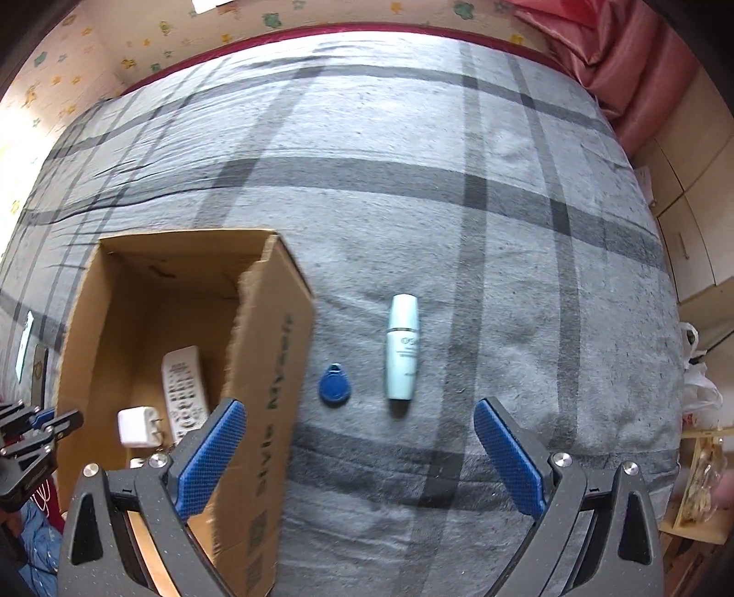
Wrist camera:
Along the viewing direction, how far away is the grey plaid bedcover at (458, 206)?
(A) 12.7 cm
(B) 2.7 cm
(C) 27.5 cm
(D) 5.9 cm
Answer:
(C)
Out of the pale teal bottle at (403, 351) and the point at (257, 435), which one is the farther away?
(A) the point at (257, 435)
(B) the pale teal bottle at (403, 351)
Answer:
(B)
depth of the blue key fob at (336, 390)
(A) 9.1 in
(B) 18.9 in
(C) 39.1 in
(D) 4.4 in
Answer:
(A)
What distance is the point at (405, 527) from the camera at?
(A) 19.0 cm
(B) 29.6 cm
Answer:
(A)
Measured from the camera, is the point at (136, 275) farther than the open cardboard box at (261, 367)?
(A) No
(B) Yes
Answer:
(B)
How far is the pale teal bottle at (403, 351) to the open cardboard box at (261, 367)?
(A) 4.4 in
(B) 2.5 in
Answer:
(A)
